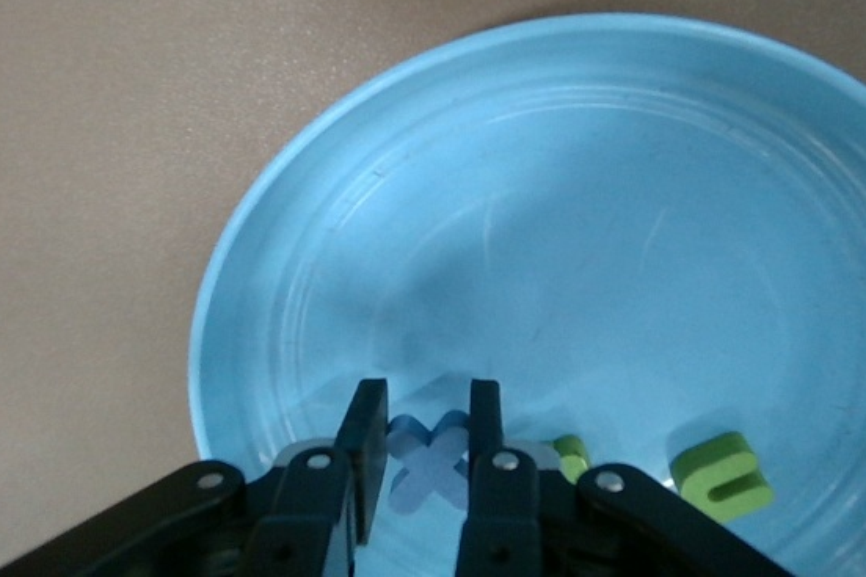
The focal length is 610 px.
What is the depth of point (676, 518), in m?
0.100
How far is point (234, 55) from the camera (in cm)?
15.3
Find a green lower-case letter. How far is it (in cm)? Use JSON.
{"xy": [722, 475], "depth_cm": 17.1}
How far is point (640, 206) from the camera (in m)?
0.155
